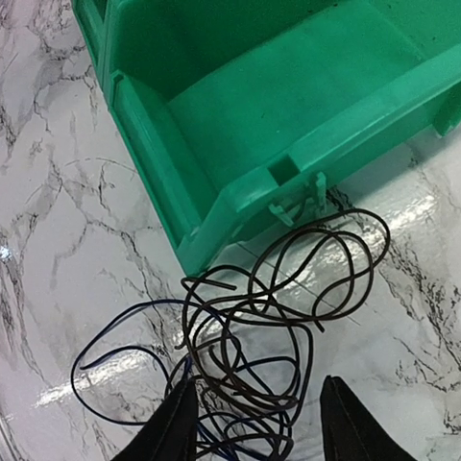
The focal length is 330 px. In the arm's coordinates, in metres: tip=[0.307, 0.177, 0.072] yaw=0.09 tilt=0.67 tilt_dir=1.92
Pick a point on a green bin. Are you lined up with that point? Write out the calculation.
Green bin: at (249, 105)
Spot straight below the gripper: (285, 356)
Gap right in the picture ≈ -0.016 m
Gap up in the picture ≈ 0.133 m
Picture right, in the arm's axes = (cos(yaw), sin(yaw)) = (cos(0.09), sin(0.09)) = (0.996, 0.090)
Picture up, in the arm's axes = (-sin(yaw), cos(yaw)) = (-0.090, 0.996)
Move = gap right × picture right + gap up × picture up = -0.016 × (0.996, 0.090) + 0.133 × (-0.090, 0.996) = (-0.028, 0.131) m
New position = tip + move = (0.307, 0.177) + (-0.028, 0.131) = (0.279, 0.308) m
Length of the move = √((-0.028)² + 0.131²) = 0.134 m
Lined up (within 0.02 m)? 0.134 ≥ 0.02, so no
